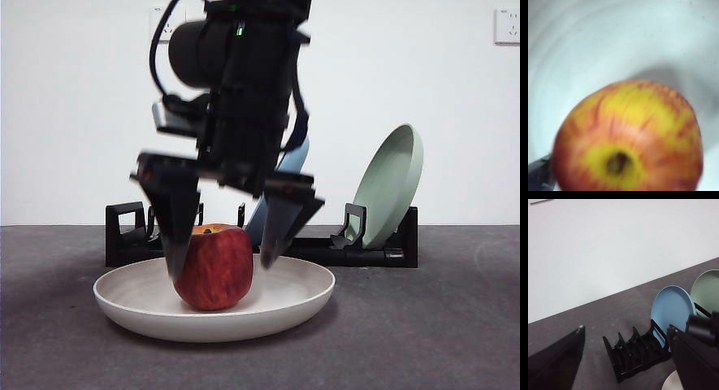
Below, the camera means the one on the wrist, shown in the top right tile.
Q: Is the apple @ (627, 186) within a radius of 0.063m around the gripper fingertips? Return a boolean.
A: True
